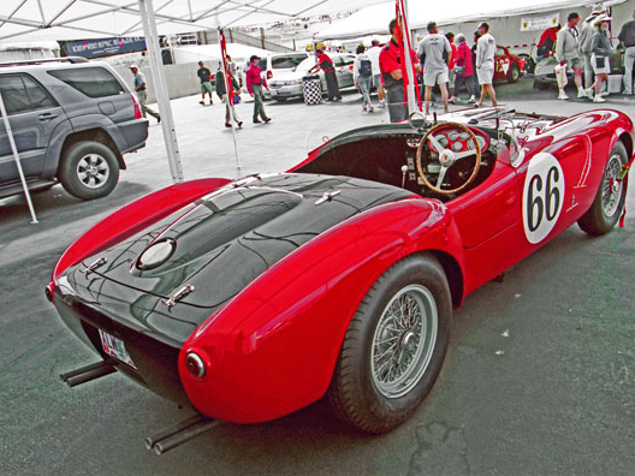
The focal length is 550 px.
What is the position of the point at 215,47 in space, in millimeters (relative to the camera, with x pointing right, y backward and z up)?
(-6776, -36329, 12708)

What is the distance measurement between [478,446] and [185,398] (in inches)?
46.4

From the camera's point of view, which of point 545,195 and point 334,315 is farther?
point 545,195

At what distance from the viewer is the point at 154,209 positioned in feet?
10.7

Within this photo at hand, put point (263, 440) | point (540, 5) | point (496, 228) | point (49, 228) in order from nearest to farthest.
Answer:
point (263, 440), point (496, 228), point (49, 228), point (540, 5)

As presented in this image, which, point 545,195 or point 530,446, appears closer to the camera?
point 530,446

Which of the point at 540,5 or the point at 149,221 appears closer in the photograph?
the point at 149,221

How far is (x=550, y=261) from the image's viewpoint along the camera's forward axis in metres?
3.85

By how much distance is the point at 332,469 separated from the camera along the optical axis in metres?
2.16

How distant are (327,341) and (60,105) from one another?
635 centimetres

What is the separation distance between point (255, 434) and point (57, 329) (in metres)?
1.91

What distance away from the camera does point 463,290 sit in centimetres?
269

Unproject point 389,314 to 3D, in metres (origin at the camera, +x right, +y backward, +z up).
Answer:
(0.30, -2.30, -0.32)

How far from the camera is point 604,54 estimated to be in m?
10.4

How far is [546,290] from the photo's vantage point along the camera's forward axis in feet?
11.4

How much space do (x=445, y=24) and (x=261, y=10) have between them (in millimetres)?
10041

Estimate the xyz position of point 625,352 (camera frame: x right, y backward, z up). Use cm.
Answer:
(155, -274, -58)

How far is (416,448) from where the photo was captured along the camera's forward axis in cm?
223

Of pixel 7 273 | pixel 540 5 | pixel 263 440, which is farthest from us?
pixel 540 5

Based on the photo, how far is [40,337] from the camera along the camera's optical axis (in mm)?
3549

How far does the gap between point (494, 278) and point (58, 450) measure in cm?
240

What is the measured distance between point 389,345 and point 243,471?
0.79m

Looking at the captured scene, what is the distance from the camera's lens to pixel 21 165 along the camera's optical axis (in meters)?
6.61
